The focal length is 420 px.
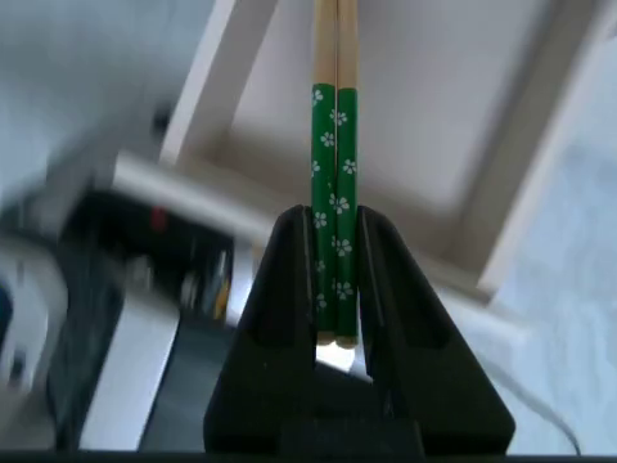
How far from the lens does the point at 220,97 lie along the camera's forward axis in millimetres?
493

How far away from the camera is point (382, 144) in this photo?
0.52 meters

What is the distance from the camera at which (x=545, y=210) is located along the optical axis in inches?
31.38

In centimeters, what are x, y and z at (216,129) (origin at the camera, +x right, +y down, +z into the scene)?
(-11.3, -12.6, 51.4)

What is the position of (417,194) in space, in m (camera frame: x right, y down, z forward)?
(0.138, -0.047, 0.539)

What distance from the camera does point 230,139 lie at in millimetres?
552

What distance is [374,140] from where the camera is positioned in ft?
1.70

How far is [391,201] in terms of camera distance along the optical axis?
1.759 feet

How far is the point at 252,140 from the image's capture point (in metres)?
0.55

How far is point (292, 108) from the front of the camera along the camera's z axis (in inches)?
20.92

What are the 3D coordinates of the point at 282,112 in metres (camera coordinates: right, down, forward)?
(-0.034, -0.152, 0.535)

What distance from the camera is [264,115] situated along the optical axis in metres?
0.54
